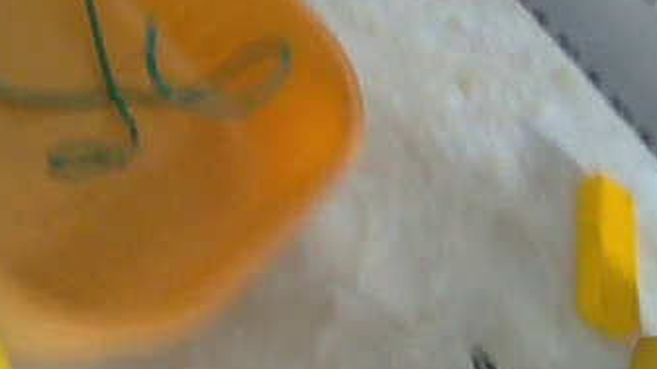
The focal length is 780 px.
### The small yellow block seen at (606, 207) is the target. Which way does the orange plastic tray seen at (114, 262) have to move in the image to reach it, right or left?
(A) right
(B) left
A

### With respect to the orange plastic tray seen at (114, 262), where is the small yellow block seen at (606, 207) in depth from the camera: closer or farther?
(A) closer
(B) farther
B

